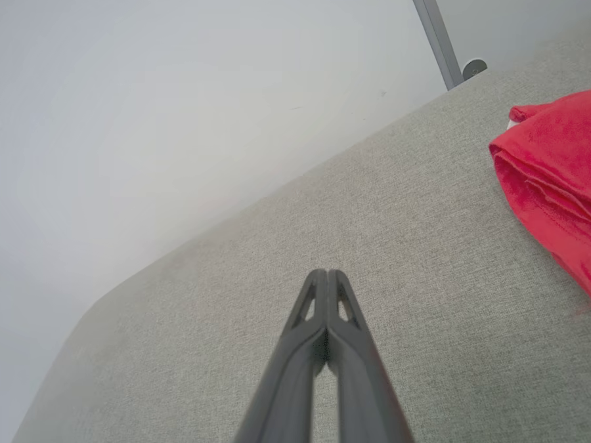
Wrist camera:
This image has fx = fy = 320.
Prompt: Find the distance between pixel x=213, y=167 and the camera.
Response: 23.6 in

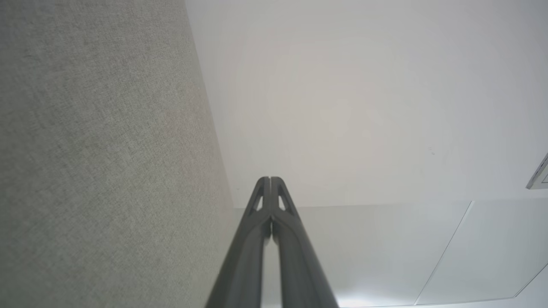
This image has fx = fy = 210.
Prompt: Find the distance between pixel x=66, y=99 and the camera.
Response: 5.0 in

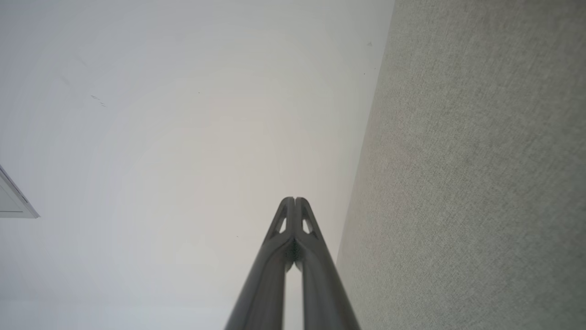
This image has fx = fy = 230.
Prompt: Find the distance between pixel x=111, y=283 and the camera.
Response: 26.0 in

